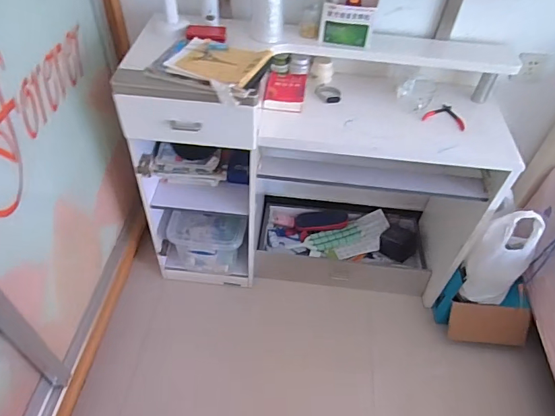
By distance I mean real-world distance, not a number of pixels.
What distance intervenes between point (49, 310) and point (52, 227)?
0.225 metres

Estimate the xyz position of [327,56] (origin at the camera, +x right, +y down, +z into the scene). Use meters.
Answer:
(0.144, -0.437, 1.264)

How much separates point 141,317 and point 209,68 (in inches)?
37.10

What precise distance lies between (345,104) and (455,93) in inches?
13.88

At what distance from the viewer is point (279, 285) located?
164.1cm

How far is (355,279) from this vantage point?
64.12 inches

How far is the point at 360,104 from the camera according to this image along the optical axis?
121.9 cm

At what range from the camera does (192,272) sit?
62.39 inches

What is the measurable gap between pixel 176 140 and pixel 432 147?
2.269 ft

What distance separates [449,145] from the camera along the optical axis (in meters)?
1.171

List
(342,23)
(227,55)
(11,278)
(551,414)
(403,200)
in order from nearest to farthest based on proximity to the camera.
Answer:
(11,278) → (227,55) → (342,23) → (551,414) → (403,200)

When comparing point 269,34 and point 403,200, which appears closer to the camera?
point 269,34

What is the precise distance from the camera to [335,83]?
1.297 meters

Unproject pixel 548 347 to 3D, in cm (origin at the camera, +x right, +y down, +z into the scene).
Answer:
(87.3, 45.4, 133.5)

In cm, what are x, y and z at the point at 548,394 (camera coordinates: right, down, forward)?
(86.9, 60.3, 131.9)

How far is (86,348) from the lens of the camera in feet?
4.314

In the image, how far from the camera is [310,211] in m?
1.849

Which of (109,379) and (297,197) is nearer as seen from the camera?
(109,379)

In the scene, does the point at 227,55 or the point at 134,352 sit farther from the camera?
the point at 134,352

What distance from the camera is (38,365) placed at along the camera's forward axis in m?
1.088

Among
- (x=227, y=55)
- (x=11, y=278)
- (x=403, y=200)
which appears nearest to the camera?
(x=11, y=278)

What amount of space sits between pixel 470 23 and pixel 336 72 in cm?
39.9

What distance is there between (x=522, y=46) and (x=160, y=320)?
1.499 m
